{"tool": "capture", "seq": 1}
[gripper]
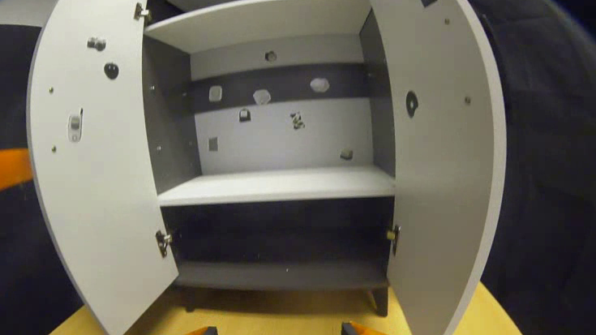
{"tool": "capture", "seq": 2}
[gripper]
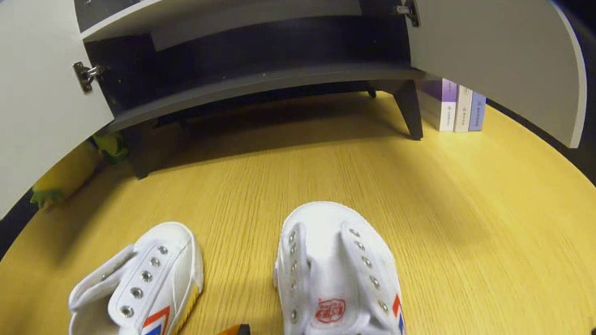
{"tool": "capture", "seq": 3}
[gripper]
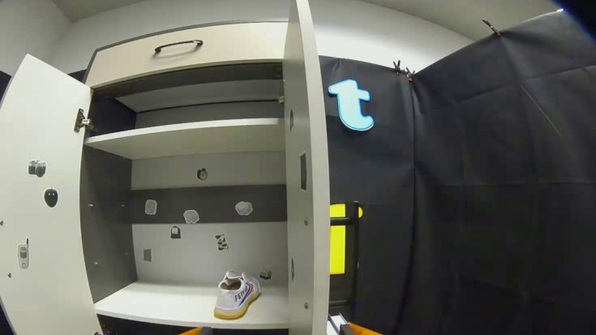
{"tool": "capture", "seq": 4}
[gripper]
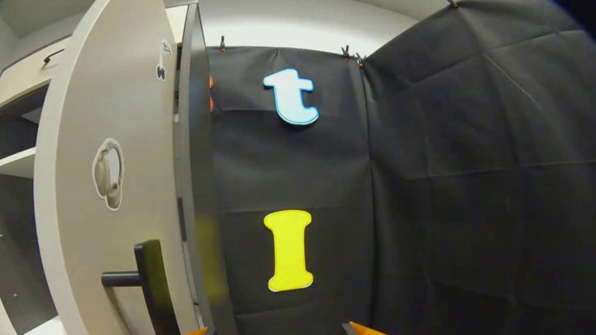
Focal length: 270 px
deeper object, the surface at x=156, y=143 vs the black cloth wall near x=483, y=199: The black cloth wall near x=483, y=199
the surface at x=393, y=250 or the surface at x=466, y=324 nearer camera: The surface at x=466, y=324
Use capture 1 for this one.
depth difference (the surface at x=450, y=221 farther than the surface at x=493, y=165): 7.4 cm
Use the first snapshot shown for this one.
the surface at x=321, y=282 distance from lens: 46.0 cm
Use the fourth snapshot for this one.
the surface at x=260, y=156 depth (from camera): 89.9 cm
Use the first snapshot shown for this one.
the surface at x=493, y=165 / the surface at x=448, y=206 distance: 9.8 cm
